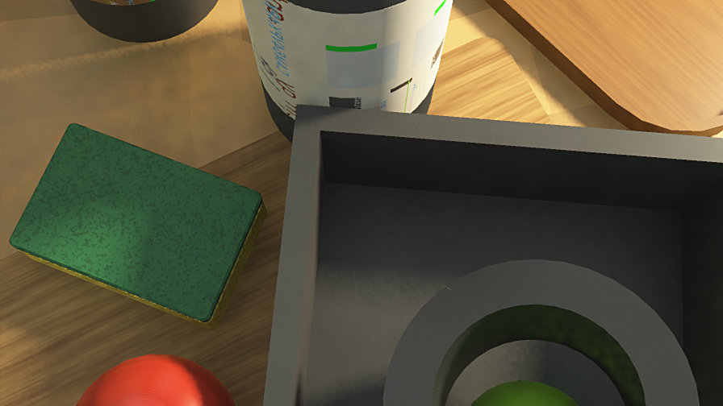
Input: Find the distance between the surface at (37, 138) and the sponge at (141, 225). Answer in cm. Tell me briefly.
Output: They're about 9.0cm apart.
Input: Which object lies further away from the lens, the sponge at (141, 225) or the surface at (683, 361)? Tell me briefly.
Output: The sponge at (141, 225) is further away.
Input: how about the surface at (131, 188), is it farther than 20cm from the camera
Output: yes
Input: For this image, determine the depth of the surface at (498, 198). Answer in cm. Tell me briefly.
Output: 44.3cm or so.
Input: Which one is more in the foreground, the surface at (37, 138) or the surface at (430, 398)? Tell me briefly.
Output: The surface at (430, 398) is the nearer one.
Input: Depth reading at the surface at (619, 193)? Answer in cm. Tell me briefly.
Output: The depth is 42.4cm.
Input: How far does the surface at (612, 233) lie from the point of view of this shot? Answer in cm. Tell me briefly.
Output: I'd say 43.9cm.
